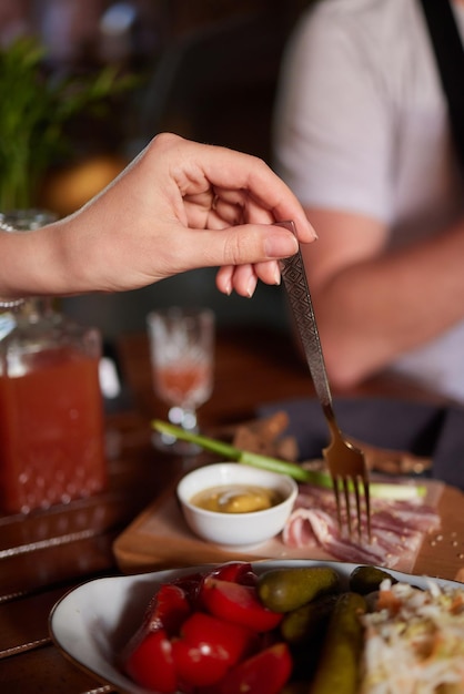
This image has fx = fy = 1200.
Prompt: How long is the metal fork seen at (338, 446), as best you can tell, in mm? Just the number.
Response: 198

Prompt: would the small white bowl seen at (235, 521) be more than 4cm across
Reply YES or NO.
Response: YES

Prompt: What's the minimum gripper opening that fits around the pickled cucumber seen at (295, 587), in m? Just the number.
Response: 0.020

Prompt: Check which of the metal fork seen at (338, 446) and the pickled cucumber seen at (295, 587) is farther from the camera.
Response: metal fork

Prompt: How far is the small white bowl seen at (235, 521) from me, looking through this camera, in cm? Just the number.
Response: 70.5

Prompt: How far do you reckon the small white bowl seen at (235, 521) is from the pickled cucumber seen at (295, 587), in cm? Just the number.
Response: 11.6

